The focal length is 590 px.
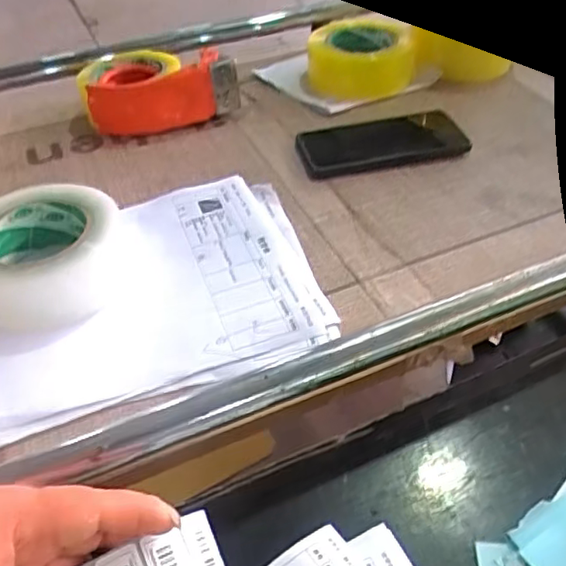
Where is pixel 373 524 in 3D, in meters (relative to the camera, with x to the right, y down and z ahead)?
(0.054, 0.145, 0.355)

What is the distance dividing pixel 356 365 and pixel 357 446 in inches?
2.63

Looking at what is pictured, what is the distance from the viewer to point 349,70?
0.66 m

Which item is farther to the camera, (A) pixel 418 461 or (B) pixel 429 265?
(B) pixel 429 265

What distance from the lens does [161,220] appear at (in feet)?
1.68

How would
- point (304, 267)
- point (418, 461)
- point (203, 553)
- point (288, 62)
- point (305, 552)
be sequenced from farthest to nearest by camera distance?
point (288, 62)
point (304, 267)
point (418, 461)
point (305, 552)
point (203, 553)

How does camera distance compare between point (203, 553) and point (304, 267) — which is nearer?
point (203, 553)

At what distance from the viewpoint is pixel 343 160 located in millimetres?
561

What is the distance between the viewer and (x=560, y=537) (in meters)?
0.34

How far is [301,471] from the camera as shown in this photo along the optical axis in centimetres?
38.7

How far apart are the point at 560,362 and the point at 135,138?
1.488 ft

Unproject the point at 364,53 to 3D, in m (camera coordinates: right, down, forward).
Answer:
(0.090, -0.256, 0.660)

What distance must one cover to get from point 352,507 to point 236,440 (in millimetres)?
90

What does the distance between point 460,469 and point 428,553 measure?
0.192ft

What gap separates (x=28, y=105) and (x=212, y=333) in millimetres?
397

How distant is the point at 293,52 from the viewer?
74.7cm

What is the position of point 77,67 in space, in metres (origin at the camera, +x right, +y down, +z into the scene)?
(-0.222, -0.232, 0.638)

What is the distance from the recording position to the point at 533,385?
1.381ft

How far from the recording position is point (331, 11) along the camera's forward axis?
0.73 m

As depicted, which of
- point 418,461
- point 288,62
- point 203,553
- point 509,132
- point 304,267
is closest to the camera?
point 203,553

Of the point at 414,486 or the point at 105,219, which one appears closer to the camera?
the point at 414,486

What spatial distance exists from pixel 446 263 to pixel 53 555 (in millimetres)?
338

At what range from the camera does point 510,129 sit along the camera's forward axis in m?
0.59
